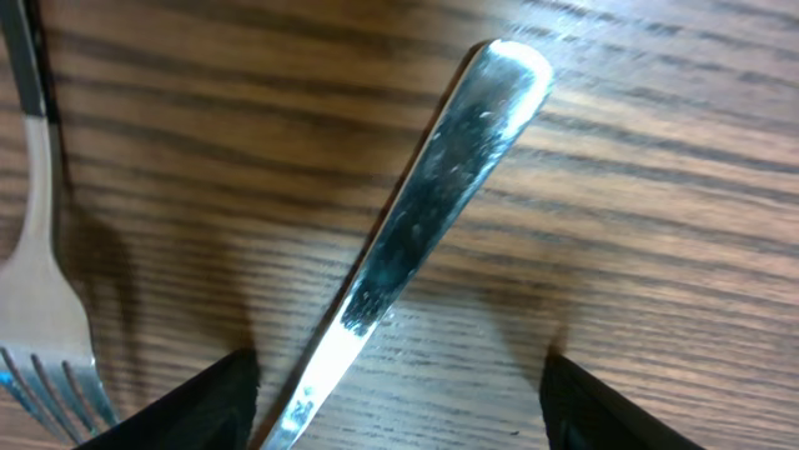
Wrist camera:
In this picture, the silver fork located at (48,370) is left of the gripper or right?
Left, no doubt.

